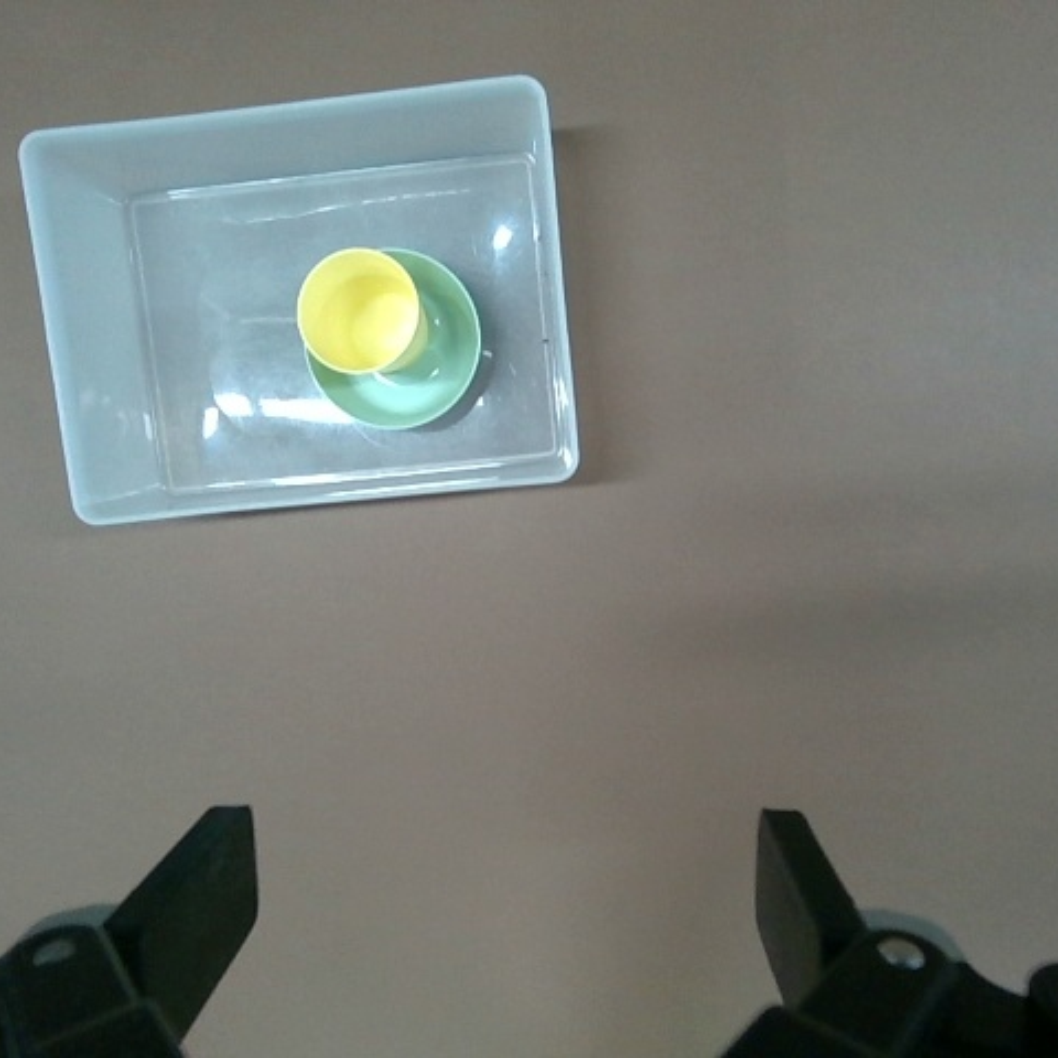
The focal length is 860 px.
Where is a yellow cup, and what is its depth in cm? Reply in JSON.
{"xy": [360, 303], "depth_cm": 54.7}
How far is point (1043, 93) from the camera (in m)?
0.585
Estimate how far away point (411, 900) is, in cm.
65.4
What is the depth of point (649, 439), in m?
0.616
